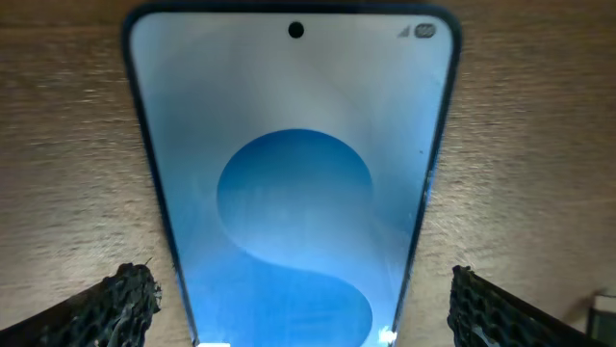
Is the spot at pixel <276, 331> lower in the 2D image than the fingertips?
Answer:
Yes.
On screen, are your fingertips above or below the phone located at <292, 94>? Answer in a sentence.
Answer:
In the photo, the fingertips are below the phone located at <292, 94>.
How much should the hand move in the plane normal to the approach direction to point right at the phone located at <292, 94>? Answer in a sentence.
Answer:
Adjust 0.1 in to the left and 2.2 in up.
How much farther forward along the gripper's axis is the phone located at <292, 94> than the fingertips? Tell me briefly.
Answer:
Close to 0.3 in.
